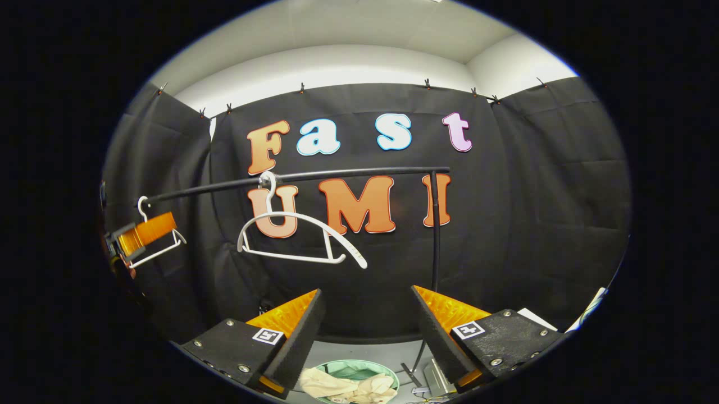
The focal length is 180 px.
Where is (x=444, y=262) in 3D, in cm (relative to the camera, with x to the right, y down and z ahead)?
(50.5, 38.7, 96.1)

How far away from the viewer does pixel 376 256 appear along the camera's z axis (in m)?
0.950

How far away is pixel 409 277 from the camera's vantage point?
3.142 feet

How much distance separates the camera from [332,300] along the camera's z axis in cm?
98.2

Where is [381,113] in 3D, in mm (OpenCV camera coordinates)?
(121, -627, 925)

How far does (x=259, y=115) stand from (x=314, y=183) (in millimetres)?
703

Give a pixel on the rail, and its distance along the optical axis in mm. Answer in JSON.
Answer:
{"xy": [337, 173], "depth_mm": 392}

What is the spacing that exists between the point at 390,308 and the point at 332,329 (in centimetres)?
48.8

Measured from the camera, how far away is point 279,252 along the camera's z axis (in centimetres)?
95.1

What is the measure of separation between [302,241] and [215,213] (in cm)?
59.8

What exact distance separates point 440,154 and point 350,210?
63.6 cm

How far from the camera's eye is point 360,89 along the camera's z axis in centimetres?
92.5

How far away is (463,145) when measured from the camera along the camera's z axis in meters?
0.925

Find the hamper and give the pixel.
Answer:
[387,375]

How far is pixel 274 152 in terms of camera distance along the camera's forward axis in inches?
36.55

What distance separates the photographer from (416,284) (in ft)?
3.152
